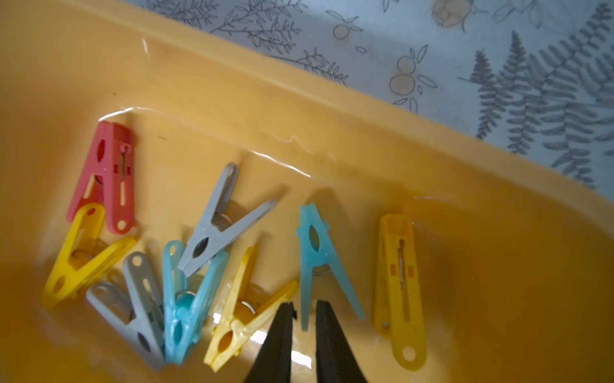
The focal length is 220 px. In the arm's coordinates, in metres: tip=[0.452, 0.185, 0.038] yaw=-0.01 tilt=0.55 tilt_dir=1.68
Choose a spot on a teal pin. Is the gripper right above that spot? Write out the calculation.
Teal pin: pixel (315, 262)
Going straight down, the gripper lands at: (305, 314)
Error right in the image ≈ 0.005 m
Error up in the image ≈ 0.019 m
Image right, in the arm's axes = (cos(yaw), sin(yaw)) = (cos(-0.01), sin(-0.01)) = (1.000, -0.010)
Image up, in the arm's axes = (-sin(yaw), cos(yaw)) = (0.010, 1.000)
Move = error right * image right + error up * image up = 0.005 * (1.000, -0.010) + 0.019 * (0.010, 1.000) = (0.005, 0.019) m
Goal = tip + move = (0.452, 0.185) + (0.005, 0.019) = (0.457, 0.204) m
Distance to move = sqrt(0.005^2 + 0.019^2) = 0.01965 m
Lined up (within 0.02 m)? 0.01965 < 0.02, so yes
